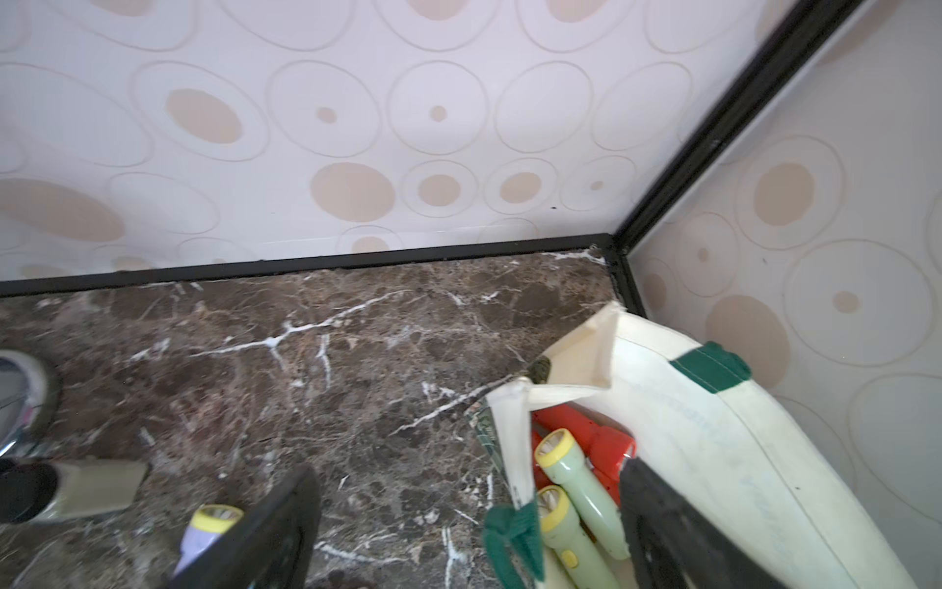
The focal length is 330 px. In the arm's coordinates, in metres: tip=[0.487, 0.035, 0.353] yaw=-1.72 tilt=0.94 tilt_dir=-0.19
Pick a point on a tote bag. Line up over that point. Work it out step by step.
Tote bag: at (740, 459)
Spot straight below the gripper: (452, 474)
Offset right in the image ≈ 0.224 m
Offset up in the image ≈ 0.012 m
Image right, in the arm's axes = (cos(yaw), sin(yaw)) = (cos(-1.72), sin(-1.72)) = (-0.149, -0.989)
Image up, in the arm's axes = (-sin(yaw), cos(yaw)) = (0.989, -0.149)
Move = offset right · image right + offset up · image up = 0.224 · (-0.149, -0.989) + 0.012 · (0.989, -0.149) = (-0.022, -0.223) m
Target = tip + move = (0.487, 0.035) + (-0.022, -0.223) = (0.465, -0.188) m
Distance to move = √((-0.022)² + (-0.223)²) = 0.224 m
Lined up to begin with (within 0.02 m)? 0.224 ≥ 0.02, so no
